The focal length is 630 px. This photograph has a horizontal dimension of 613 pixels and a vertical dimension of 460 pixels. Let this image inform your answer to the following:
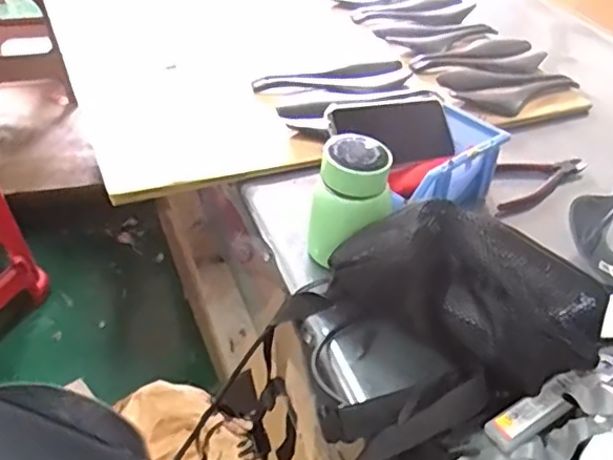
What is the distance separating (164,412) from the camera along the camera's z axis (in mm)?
1163

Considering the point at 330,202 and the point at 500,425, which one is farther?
the point at 330,202

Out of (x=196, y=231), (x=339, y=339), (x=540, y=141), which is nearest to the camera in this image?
(x=339, y=339)

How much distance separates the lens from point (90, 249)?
6.720 feet

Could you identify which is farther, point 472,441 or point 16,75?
point 16,75

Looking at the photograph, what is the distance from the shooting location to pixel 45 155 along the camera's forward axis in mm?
2193

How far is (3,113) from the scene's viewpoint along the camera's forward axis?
2470 millimetres

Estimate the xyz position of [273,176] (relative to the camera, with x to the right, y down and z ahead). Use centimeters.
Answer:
(-3.9, -6.3, 75.0)

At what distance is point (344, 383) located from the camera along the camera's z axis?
0.52 metres

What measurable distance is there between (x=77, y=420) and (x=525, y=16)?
1.28 metres

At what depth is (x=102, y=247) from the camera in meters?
2.05

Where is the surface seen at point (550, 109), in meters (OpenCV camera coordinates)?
(0.365, -0.180, 0.921)

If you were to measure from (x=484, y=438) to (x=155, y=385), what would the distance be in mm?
861

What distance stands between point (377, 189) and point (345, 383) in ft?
0.59

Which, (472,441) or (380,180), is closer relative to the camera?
(472,441)

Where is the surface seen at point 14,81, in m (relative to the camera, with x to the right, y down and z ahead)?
(-1.135, -0.578, 2.488)

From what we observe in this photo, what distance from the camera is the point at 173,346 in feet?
5.99

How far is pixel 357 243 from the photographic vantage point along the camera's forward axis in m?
0.54

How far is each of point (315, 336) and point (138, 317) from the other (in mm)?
1352

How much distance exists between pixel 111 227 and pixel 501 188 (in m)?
1.55

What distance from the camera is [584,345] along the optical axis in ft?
1.60

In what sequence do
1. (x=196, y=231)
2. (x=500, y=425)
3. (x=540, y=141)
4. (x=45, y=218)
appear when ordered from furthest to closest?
(x=45, y=218)
(x=196, y=231)
(x=540, y=141)
(x=500, y=425)

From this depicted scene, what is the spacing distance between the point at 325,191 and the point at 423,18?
731mm
